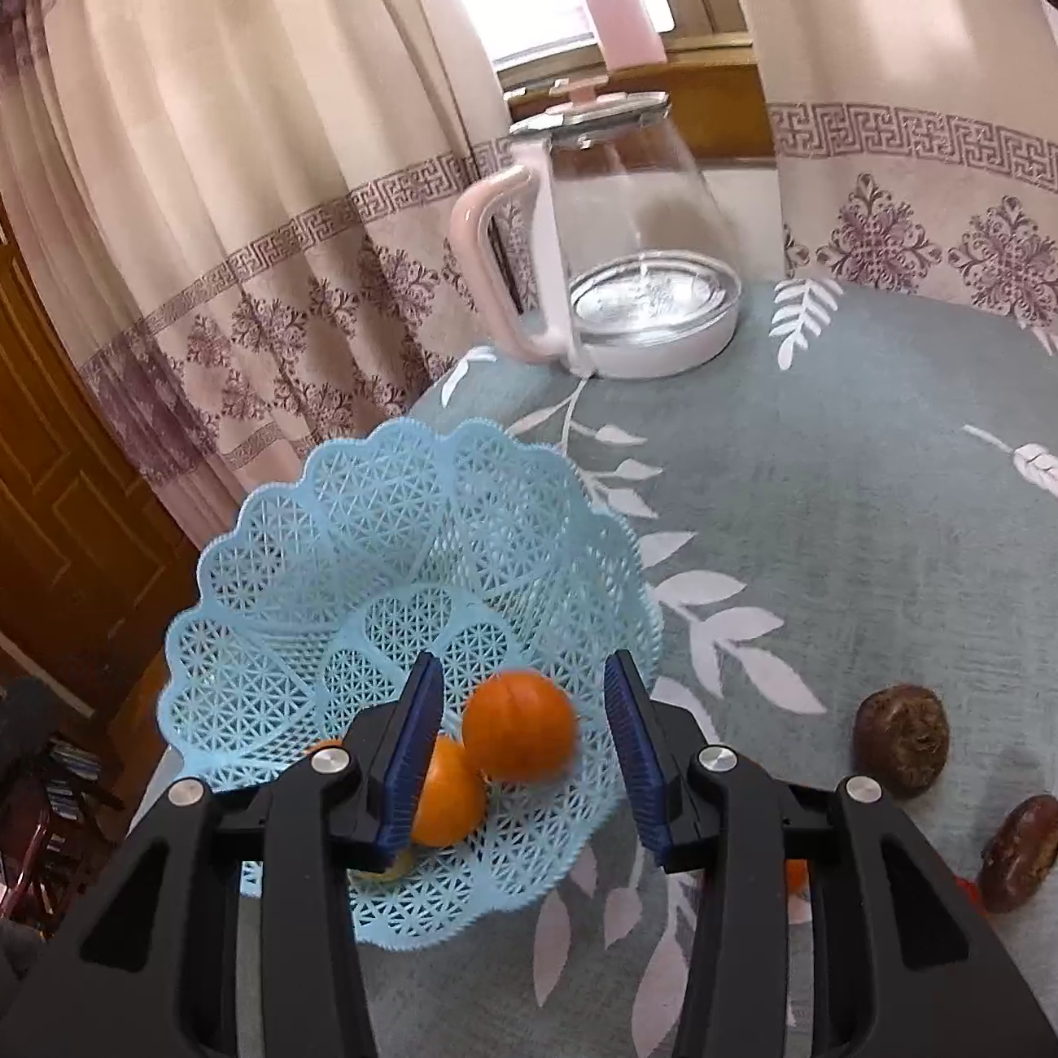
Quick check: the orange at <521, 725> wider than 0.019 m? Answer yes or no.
yes
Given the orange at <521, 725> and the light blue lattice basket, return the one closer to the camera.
the orange
